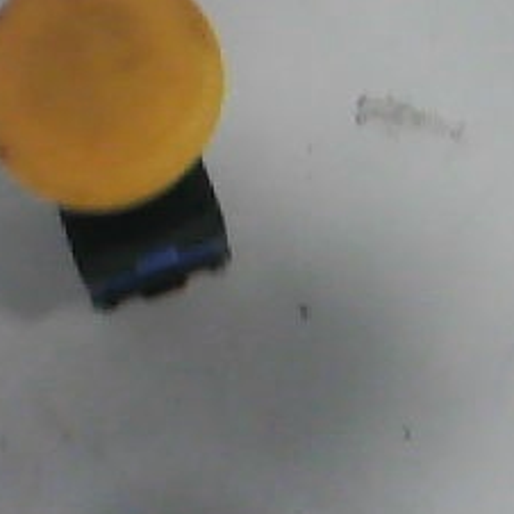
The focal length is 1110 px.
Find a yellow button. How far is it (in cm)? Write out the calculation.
Pixel: (98, 71)
Opposite edges: (3, 161), (197, 6)
Span in the image = √((197 − 3)² + (161 − 6)²) = 248 px
True span ≈ 3.6 cm
Depth = focal length × true span ÷ span in the image = 1110 × 3.6 ÷ 248 = 16.1 cm
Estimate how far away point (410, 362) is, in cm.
23.1
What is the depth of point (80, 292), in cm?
22.9
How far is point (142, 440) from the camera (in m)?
0.228
